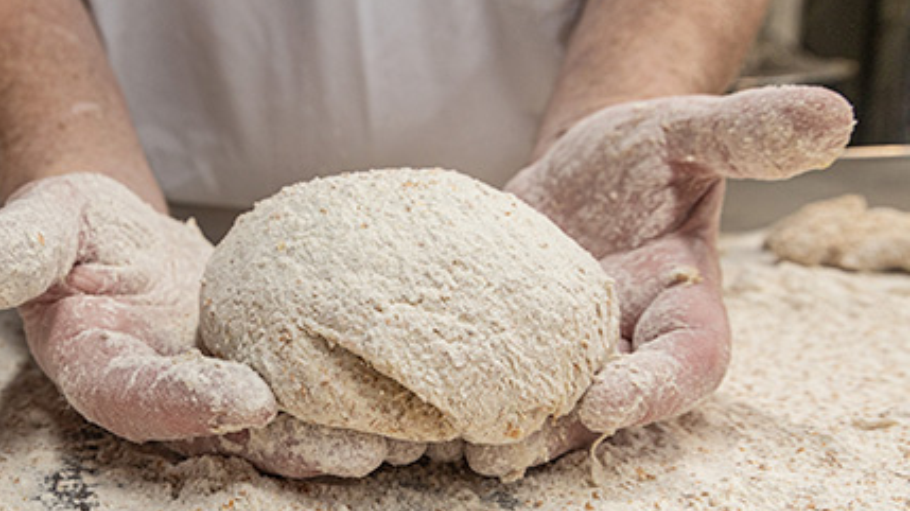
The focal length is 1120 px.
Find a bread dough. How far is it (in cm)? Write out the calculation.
Location: (410, 306)
Edges: (206, 276), (618, 336)
Apparent size = √((618 - 206)² + (336 - 276)²) = 416 px
Real size ≈ 16.0 cm
Distance from the camera = focal length × real size / apparent size = 1120 × 16.0 / 416 = 43.1 cm
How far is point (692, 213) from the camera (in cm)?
53.8
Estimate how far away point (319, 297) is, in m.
0.428
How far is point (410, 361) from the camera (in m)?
0.415
